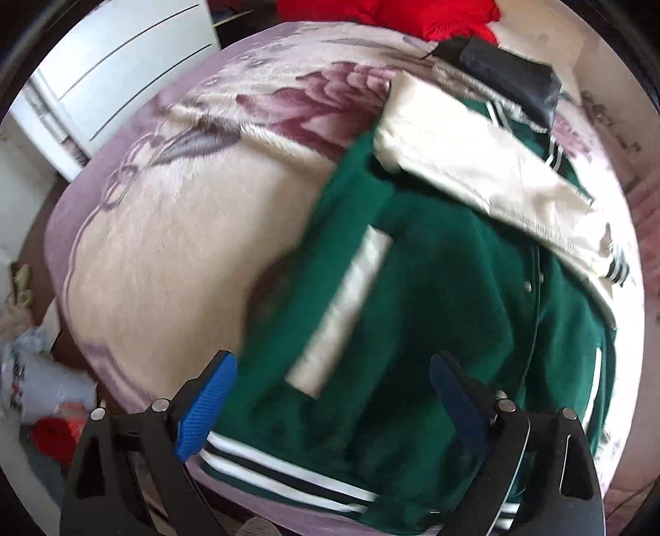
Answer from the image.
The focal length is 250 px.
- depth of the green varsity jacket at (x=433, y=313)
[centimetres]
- 19.2 cm
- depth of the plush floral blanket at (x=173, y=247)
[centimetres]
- 22.9 cm
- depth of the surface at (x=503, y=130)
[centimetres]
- 27.7 cm
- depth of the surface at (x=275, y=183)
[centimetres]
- 25.6 cm
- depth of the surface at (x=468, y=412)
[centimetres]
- 7.1 cm
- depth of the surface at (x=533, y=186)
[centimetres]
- 23.3 cm
